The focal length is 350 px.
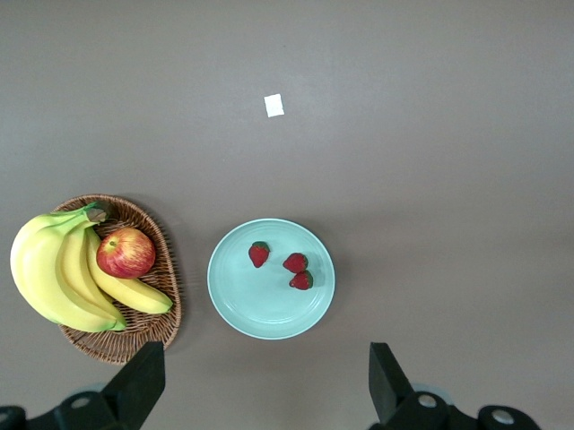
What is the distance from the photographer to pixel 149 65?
506mm

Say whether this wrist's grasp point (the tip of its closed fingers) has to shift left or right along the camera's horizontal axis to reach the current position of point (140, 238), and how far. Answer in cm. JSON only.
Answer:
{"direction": "left", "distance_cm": 20.6}

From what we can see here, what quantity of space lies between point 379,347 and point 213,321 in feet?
1.59

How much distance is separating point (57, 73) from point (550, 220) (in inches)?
30.68

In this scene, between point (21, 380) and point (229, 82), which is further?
point (21, 380)

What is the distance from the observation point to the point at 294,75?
0.50 m

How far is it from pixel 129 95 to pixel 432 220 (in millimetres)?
498

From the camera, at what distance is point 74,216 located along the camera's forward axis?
467 mm

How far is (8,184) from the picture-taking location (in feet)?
1.80

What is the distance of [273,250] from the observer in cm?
55.2

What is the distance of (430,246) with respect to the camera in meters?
0.55

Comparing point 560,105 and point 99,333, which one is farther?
point 99,333

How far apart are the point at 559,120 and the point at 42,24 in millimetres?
765

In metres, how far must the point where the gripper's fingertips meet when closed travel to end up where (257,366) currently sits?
0.47

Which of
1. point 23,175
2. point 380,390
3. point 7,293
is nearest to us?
point 380,390

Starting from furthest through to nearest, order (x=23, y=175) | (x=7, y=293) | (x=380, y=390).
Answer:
(x=7, y=293) → (x=23, y=175) → (x=380, y=390)

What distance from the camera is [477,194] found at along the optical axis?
52.7 cm

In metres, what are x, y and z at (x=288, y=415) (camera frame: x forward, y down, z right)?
(0.611, 0.348, -0.003)

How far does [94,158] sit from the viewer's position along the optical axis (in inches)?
21.05

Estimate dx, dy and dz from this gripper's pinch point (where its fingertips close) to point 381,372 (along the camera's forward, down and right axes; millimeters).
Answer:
(-37, -6, 44)

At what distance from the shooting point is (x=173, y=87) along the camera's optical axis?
1.676 ft

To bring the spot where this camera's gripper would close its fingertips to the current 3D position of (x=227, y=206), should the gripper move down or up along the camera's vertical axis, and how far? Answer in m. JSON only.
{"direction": "up", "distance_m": 0.082}

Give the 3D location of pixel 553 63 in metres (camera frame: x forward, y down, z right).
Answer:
(0.489, -0.221, 0.374)

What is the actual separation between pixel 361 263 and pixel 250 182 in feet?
0.71

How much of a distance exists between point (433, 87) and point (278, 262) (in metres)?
0.35

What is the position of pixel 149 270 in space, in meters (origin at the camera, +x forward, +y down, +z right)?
(0.555, 0.084, -0.225)
